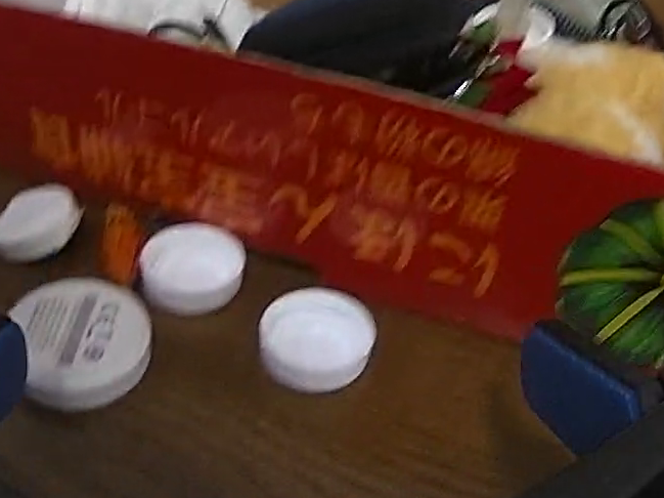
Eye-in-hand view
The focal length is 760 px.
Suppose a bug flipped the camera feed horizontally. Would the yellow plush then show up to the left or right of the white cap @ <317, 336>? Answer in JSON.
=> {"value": "left"}
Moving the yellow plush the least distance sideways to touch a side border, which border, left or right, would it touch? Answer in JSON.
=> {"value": "right"}
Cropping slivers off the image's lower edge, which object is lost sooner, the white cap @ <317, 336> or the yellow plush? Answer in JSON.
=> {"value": "the white cap"}
